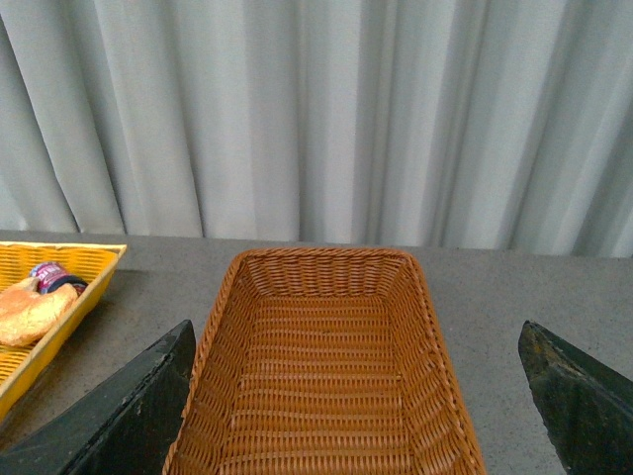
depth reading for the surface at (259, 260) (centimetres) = 53.6
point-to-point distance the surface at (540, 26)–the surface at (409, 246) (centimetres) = 36.7
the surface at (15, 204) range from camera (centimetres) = 68.9
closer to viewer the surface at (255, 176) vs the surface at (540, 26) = surface at (540, 26)
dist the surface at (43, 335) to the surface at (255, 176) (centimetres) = 35.4
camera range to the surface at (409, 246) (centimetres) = 69.4
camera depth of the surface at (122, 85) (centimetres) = 55.0
